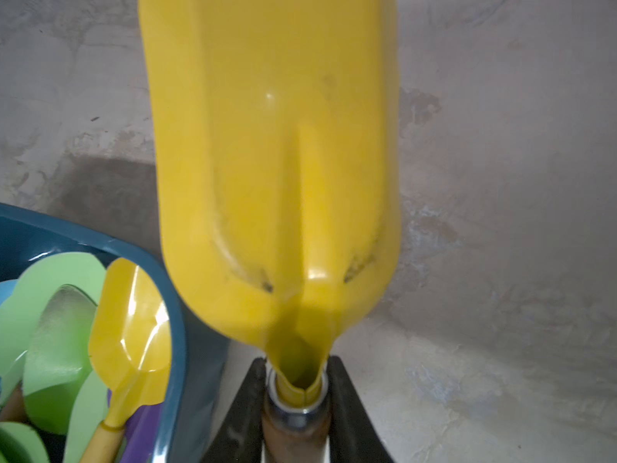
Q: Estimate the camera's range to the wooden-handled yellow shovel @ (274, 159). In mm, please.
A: 54 millimetres
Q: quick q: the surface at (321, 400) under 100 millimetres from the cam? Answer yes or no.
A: yes
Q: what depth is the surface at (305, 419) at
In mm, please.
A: 70 millimetres
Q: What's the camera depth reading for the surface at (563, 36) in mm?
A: 168 millimetres
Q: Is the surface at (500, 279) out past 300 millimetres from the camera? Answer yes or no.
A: no
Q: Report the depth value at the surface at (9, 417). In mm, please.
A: 181 millimetres
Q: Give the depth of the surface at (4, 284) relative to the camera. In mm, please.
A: 199 millimetres
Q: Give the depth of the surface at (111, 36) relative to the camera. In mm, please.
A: 271 millimetres
